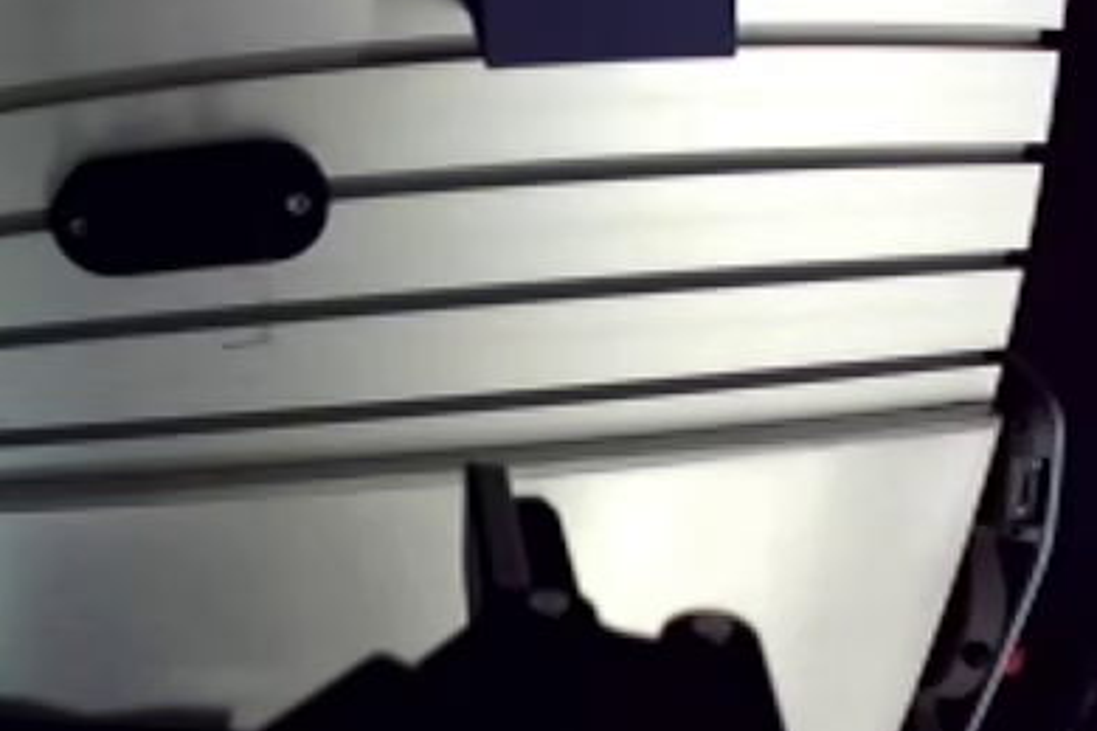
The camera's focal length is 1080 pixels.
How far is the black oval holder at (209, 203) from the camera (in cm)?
40.4
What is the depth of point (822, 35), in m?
0.37
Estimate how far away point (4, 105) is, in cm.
37.8
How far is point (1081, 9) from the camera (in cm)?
122.8
